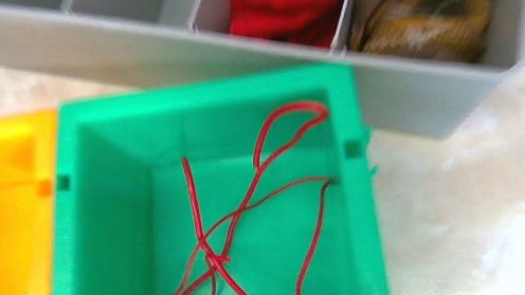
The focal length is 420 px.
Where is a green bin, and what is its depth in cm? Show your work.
Pixel: (203, 99)
Endpoints: (54, 237), (380, 237)
Size in the image = 380 - 54 = 326 px
Actual size ≈ 12.0 cm
Depth = focal length · actual size / size in the image = 420 · 12.0 / 326 = 15.5 cm
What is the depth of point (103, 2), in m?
0.206
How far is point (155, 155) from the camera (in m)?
0.217
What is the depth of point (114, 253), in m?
0.186
